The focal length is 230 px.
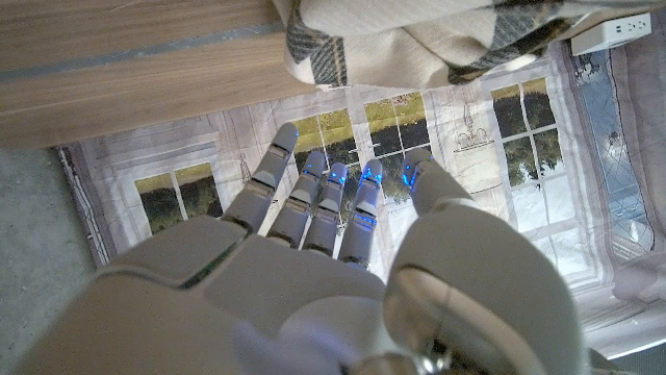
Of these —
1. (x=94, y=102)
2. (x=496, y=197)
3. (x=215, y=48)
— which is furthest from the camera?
(x=496, y=197)

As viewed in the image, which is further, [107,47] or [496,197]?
[496,197]

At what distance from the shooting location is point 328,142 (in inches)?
22.45

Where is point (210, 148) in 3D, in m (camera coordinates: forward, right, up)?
(0.536, -0.294, 0.100)

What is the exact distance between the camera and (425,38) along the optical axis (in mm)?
232

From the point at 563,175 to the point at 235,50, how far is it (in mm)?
829

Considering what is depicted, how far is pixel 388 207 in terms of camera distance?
23.23 inches

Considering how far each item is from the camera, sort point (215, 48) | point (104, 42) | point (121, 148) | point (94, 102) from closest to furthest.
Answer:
point (104, 42) → point (215, 48) → point (94, 102) → point (121, 148)

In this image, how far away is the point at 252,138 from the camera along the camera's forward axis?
545 millimetres

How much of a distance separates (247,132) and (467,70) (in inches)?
18.12

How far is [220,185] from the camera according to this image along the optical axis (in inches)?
21.44

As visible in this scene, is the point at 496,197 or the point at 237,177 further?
the point at 496,197

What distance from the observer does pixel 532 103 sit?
62.2 cm

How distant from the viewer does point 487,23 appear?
0.205 metres

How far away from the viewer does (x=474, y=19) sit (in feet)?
0.686

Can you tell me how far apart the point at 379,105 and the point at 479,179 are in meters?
0.318

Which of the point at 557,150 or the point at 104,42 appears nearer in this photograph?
the point at 104,42

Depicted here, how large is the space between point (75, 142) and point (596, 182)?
1.288m

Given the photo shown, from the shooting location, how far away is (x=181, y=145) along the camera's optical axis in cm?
52.6

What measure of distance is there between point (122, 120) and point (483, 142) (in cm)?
80.8

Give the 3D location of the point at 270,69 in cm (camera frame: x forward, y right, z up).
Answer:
(38.3, -11.2, 19.2)

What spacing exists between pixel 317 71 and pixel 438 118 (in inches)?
17.42

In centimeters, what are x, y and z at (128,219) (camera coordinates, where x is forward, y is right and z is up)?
(52.3, -47.2, -5.0)
